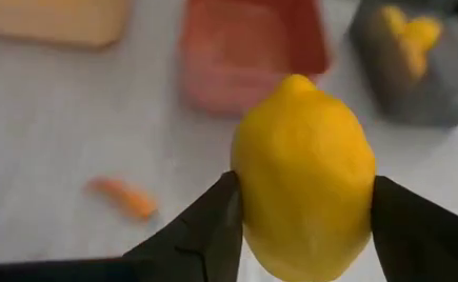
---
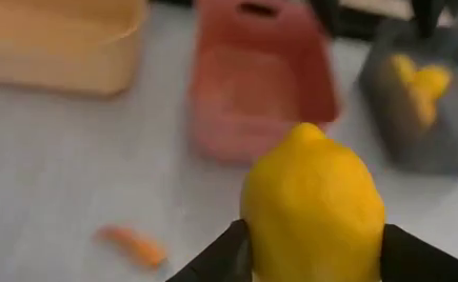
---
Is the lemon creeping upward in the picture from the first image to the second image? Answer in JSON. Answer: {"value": "no"}
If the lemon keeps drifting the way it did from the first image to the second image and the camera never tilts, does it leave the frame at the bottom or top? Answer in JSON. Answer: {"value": "bottom"}
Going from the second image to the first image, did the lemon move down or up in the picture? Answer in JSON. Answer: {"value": "up"}
